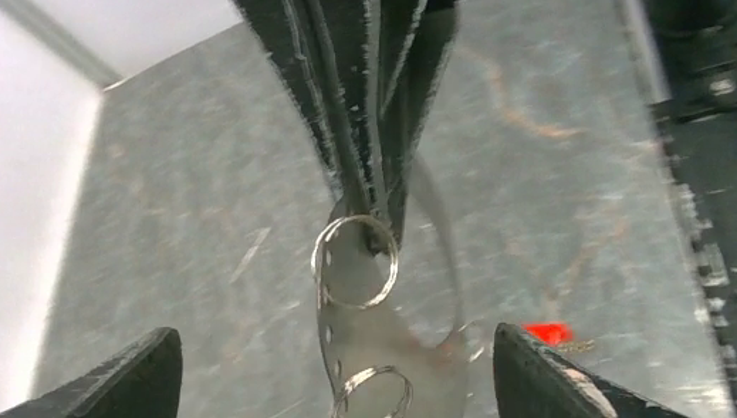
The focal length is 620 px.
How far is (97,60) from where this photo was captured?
95.1cm

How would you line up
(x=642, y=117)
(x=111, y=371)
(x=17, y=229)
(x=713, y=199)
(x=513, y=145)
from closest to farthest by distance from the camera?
(x=111, y=371) < (x=713, y=199) < (x=642, y=117) < (x=513, y=145) < (x=17, y=229)

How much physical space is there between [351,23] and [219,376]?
493 millimetres

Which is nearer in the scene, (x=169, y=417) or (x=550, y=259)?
(x=169, y=417)

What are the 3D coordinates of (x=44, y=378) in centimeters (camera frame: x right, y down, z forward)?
(-38.5, 20.1, 69.5)

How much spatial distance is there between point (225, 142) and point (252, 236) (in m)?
0.154

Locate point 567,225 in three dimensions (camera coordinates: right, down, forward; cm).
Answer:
(15.5, 1.4, 48.8)

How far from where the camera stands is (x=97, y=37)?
36.37 inches

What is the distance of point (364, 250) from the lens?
6.80 inches

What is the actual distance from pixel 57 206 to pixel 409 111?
78.7 centimetres

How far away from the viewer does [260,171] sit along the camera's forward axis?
0.687 meters

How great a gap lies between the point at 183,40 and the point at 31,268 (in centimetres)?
39.6

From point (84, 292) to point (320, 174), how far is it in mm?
342

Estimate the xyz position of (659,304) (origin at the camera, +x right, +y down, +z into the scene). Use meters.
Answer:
(0.201, 0.067, 0.427)

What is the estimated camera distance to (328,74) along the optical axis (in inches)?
6.13

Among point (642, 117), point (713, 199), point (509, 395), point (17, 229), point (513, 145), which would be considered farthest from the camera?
point (17, 229)

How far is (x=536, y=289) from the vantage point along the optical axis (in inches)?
18.63

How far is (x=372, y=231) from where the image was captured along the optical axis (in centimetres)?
17.2

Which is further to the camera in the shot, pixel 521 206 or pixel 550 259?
pixel 521 206

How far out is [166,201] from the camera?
0.744 meters

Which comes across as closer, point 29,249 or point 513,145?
point 513,145

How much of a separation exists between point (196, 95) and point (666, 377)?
0.651 meters

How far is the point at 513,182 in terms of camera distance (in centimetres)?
52.9
